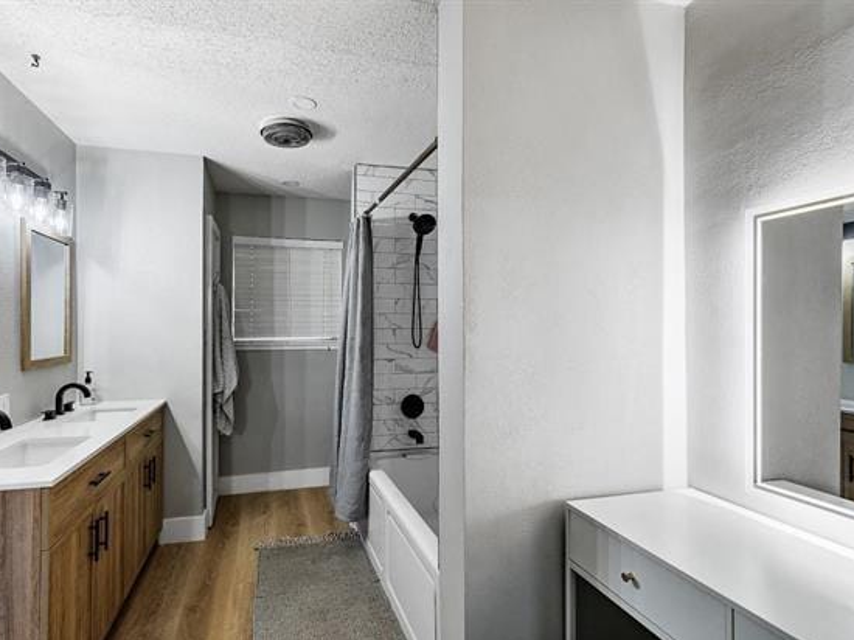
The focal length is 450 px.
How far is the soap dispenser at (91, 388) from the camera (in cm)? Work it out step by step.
Endpoints: (87, 370), (93, 403)
Physical size ≈ 21.1 cm
Size in pixels = sqrt((93 - 87)^2 + (403 - 370)^2) = 34 px
Distance = focal length * physical size / size in pixels = 450 * 21.1 / 34 = 279.3 cm
